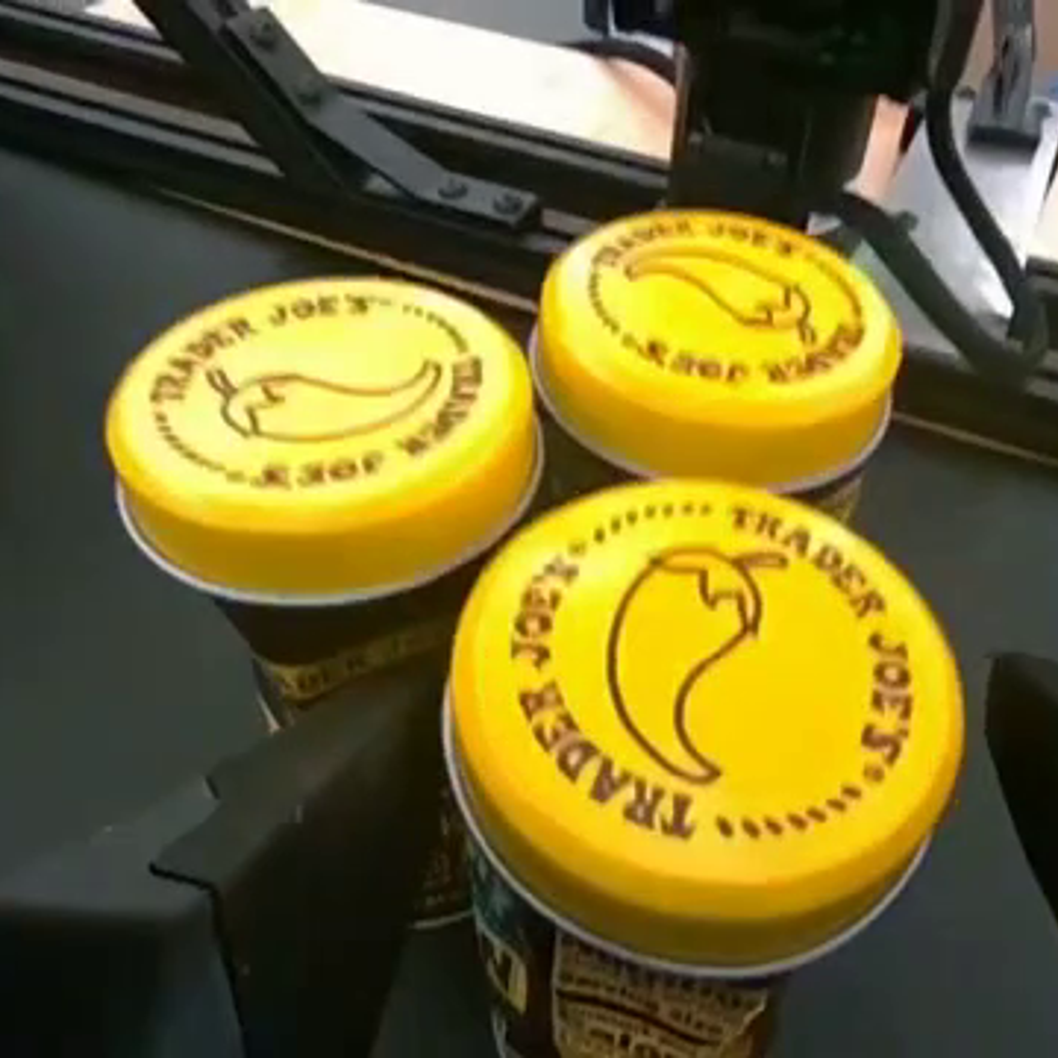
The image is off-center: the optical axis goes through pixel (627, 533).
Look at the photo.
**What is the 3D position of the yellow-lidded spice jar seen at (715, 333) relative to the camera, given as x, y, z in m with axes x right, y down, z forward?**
0.011, -0.026, 0.125

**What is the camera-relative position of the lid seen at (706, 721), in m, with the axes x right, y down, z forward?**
0.007, 0.017, 0.084

